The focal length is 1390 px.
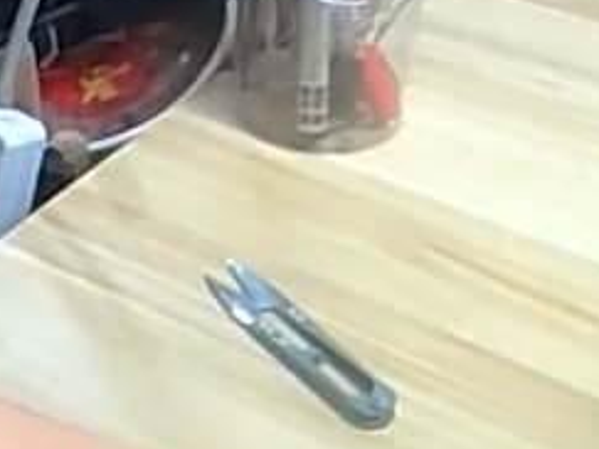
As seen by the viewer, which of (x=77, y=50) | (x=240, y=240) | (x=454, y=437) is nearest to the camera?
(x=454, y=437)

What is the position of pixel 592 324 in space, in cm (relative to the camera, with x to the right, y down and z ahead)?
(11.7, 4.0, 57.7)

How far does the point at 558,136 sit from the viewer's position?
0.70m

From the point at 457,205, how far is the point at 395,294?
8.0cm

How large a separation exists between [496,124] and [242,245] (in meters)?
0.17

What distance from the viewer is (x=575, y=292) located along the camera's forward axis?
596 mm

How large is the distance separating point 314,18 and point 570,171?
14.7cm

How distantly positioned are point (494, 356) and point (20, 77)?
260mm

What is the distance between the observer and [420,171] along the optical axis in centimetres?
65.9

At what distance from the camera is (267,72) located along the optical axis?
0.69 metres

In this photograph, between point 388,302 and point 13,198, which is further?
point 13,198

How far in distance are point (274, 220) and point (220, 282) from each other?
51mm

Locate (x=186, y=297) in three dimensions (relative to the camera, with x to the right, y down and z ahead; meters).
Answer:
(-0.046, 0.030, 0.568)

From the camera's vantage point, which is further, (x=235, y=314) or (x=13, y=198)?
(x=13, y=198)

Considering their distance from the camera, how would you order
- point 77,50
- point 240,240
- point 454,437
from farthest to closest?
point 77,50 > point 240,240 > point 454,437

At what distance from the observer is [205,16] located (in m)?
0.73

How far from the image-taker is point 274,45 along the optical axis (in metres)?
0.69

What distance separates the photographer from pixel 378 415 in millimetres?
517

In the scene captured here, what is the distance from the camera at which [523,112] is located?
710 mm

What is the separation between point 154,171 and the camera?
635 millimetres

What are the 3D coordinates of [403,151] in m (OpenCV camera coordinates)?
(0.049, -0.035, 0.668)

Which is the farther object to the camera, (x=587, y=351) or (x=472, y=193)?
(x=472, y=193)

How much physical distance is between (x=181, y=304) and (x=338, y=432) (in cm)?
9.0
